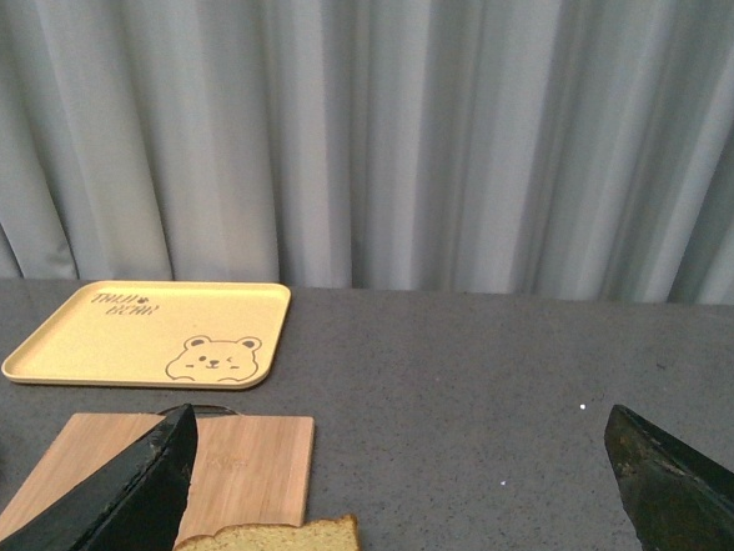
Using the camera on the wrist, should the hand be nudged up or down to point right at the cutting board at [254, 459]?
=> down
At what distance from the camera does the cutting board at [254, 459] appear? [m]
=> 0.435 m
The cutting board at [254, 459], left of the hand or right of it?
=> left
